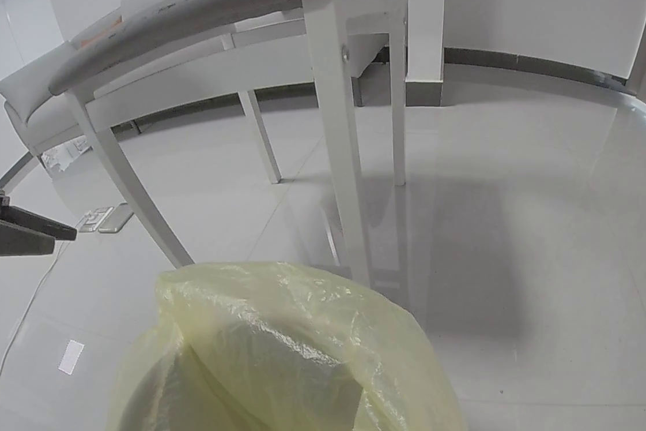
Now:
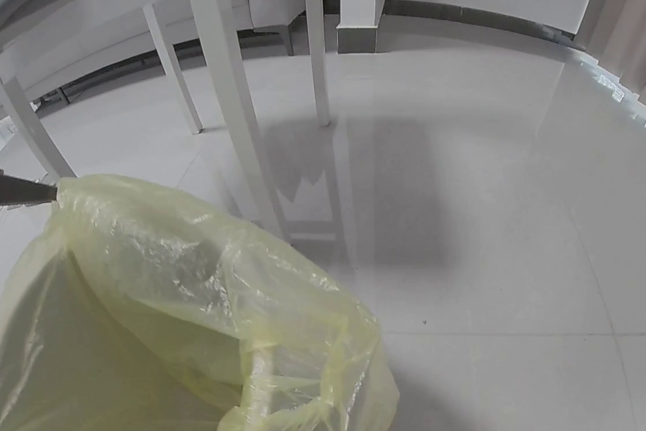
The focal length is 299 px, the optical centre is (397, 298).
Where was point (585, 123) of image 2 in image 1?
[643, 178]
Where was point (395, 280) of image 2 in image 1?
[473, 350]
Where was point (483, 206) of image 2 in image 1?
[553, 274]
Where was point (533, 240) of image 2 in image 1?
[600, 310]
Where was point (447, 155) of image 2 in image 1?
[517, 220]
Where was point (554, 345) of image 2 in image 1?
[617, 415]
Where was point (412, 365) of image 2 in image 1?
out of view
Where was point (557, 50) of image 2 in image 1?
[609, 96]
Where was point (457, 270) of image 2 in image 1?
[530, 342]
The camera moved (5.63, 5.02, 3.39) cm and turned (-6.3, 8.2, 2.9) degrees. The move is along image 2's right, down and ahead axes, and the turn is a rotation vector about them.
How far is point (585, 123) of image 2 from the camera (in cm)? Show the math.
Match in image 1: (643, 178)
Lens distortion: too large to triangulate
Depth ≈ 75.7 cm
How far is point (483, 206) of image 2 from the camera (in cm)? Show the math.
Match in image 1: (553, 274)
Lens distortion: too large to triangulate
Depth ≈ 51.4 cm
